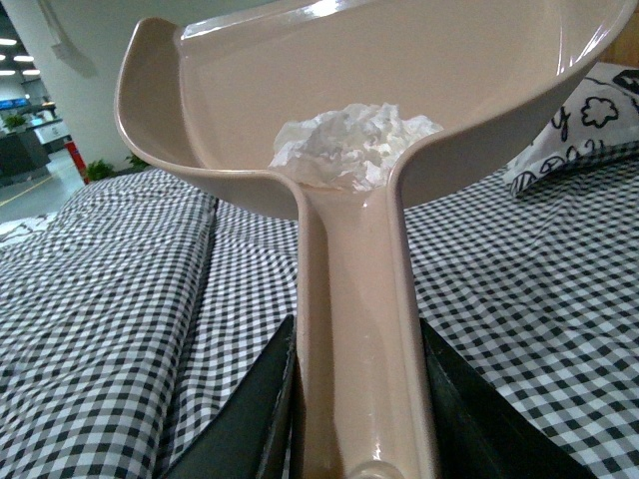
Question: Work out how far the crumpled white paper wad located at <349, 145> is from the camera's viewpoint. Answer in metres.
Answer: 0.165 metres

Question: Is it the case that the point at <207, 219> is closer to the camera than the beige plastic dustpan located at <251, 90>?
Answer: no

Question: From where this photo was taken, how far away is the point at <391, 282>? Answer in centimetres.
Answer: 9.4 centimetres

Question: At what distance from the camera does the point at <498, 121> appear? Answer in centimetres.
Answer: 10.5 centimetres

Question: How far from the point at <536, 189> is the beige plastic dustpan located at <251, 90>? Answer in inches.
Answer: 29.3 inches

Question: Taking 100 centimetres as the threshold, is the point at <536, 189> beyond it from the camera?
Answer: no

